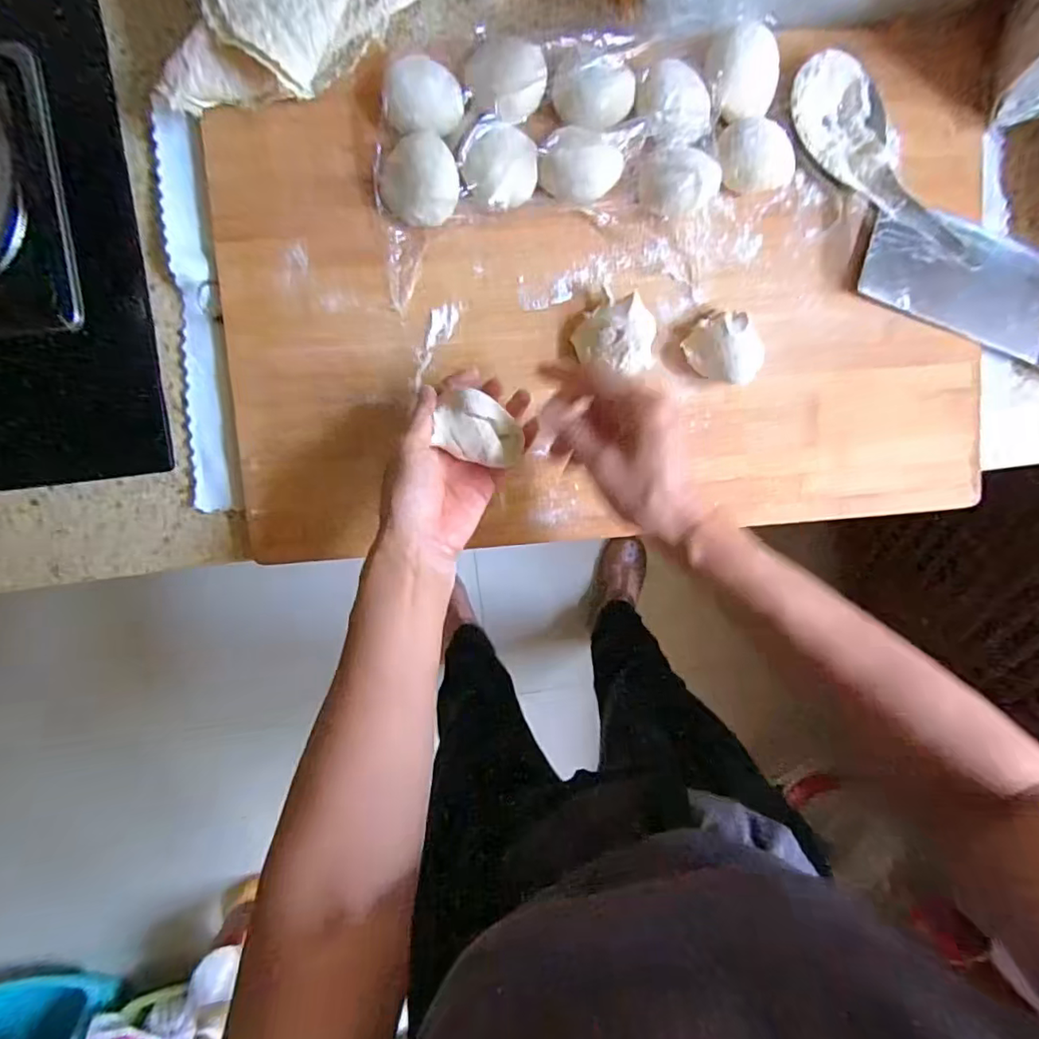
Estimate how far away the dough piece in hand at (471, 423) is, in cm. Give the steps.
Edge pixels: (431, 438), (524, 438)
True size ≈ 6.6 cm
Apparent size = 524 - 431 = 93 px
Focal length ≈ 560 px
Distance from the camera = focal length * true size / apparent size = 560 * 6.6 / 93 = 39.7 cm
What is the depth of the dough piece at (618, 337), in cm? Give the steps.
Edge pixels: (569, 336), (656, 336)
True size ≈ 7.1 cm
Apparent size = 656 - 569 = 87 px
Distance from the camera = focal length * true size / apparent size = 560 * 7.1 / 87 = 45.7 cm
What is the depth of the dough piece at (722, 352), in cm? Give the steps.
Edge pixels: (679, 347), (764, 347)
True size ≈ 6.9 cm
Apparent size = 764 - 679 = 85 px
Distance from the camera = focal length * true size / apparent size = 560 * 6.9 / 85 = 45.5 cm
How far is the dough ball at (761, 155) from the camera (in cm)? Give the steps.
Edge pixels: (717, 155), (795, 155)
True size ≈ 6.2 cm
Apparent size = 795 - 717 = 78 px
Distance from the camera = focal length * true size / apparent size = 560 * 6.2 / 78 = 44.5 cm
